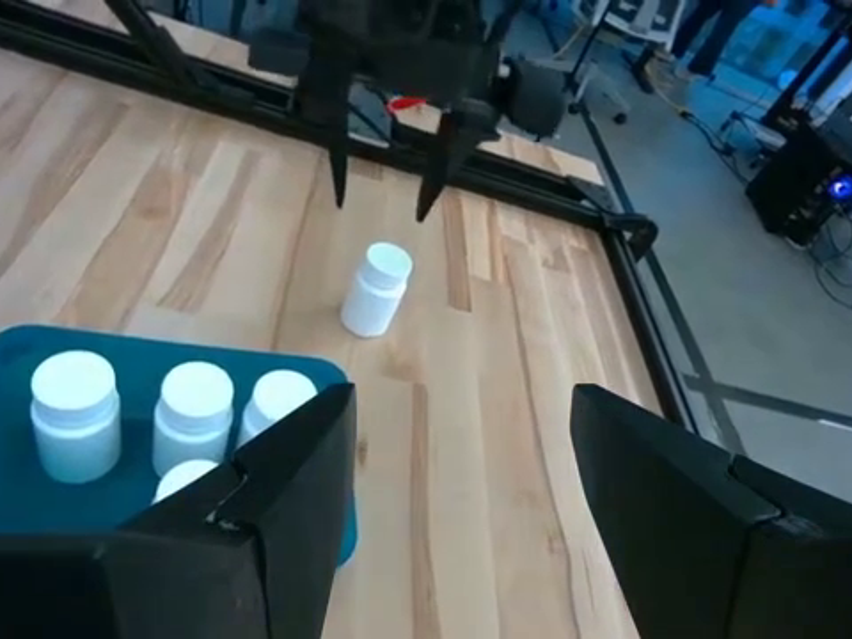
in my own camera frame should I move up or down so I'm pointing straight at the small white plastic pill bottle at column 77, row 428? Down, in the image.
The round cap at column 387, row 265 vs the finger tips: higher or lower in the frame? The round cap at column 387, row 265 is higher in the frame.
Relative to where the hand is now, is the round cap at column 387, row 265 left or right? Left for the round cap at column 387, row 265.
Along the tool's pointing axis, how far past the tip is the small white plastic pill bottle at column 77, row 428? Approximately 0.150 meters.
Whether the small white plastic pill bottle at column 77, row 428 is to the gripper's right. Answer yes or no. No
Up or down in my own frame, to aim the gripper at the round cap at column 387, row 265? Shift down.
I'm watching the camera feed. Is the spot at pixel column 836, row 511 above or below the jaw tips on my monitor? The spot at pixel column 836, row 511 appears below the jaw tips in the camera image.
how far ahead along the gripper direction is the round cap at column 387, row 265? Approximately 0.318 meters.
